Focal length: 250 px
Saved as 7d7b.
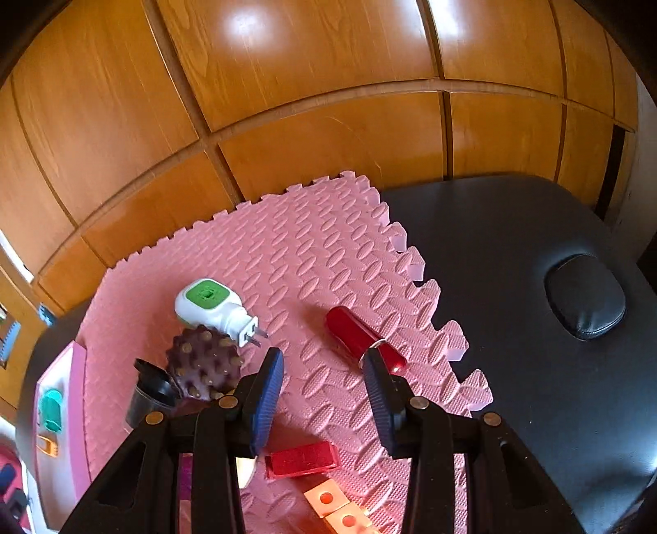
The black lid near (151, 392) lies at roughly 0.15 m from the camera.
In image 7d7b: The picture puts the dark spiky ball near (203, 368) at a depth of 0.16 m.
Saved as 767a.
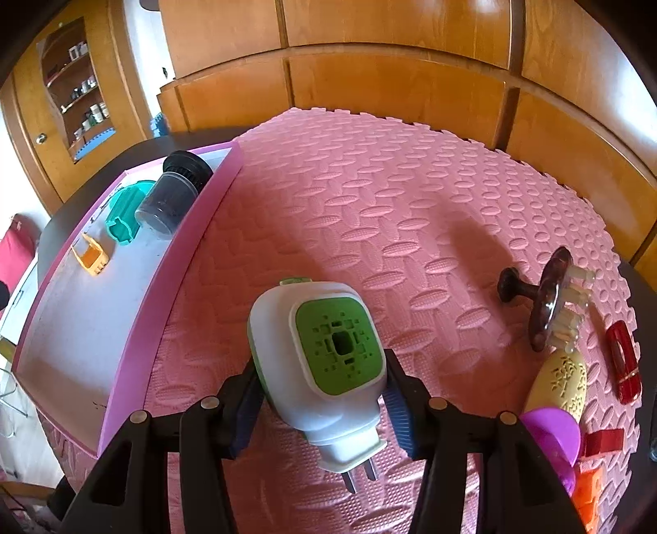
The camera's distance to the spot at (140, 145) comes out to 0.59 m.
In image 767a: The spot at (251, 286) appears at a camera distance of 0.16 m.
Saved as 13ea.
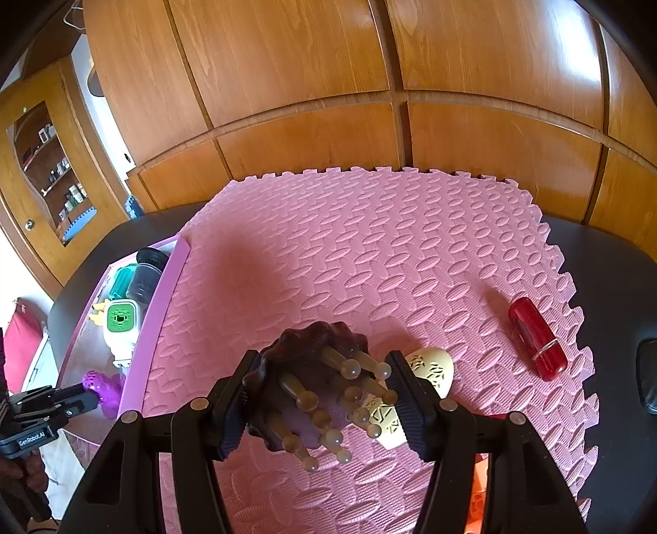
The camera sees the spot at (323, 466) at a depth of 0.13 m.
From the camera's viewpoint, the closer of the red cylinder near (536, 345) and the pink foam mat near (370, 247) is the red cylinder.
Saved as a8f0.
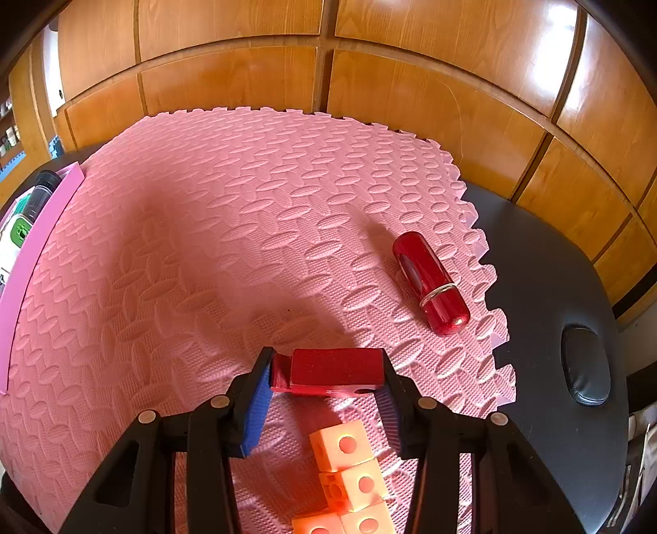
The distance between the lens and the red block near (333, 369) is 0.09 m.
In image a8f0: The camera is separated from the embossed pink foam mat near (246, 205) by 0.19 m.
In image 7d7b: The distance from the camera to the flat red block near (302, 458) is 0.11 m.
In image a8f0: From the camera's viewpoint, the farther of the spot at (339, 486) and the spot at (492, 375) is the spot at (492, 375).
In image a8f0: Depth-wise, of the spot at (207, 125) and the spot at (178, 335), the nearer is the spot at (178, 335).
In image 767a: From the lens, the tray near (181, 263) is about 0.15 m away.
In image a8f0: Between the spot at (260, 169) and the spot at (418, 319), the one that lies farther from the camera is the spot at (260, 169).
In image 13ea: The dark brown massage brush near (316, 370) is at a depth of 0.09 m.
